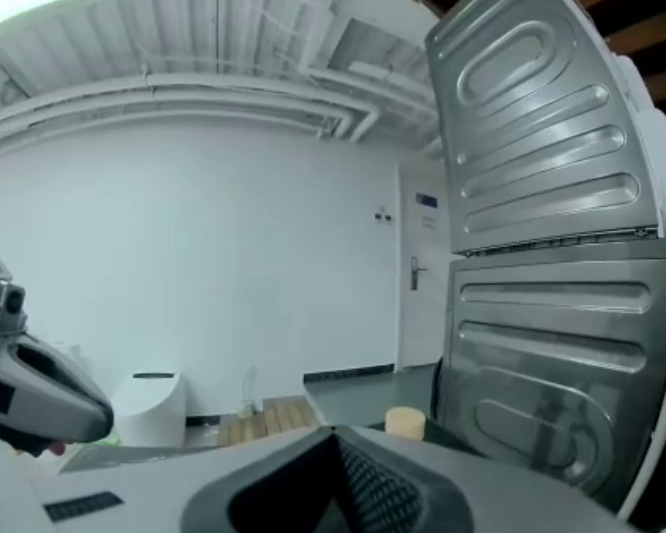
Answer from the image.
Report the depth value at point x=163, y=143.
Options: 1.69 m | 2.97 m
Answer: 1.69 m
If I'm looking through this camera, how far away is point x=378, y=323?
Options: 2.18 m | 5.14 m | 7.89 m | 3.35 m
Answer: 2.18 m
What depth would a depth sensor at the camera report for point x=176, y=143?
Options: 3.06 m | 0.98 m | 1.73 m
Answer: 1.73 m
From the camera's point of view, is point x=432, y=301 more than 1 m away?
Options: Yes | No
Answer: Yes
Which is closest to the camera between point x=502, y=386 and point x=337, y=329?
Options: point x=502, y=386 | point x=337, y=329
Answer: point x=502, y=386
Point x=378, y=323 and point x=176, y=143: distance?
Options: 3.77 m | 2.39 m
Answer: 2.39 m
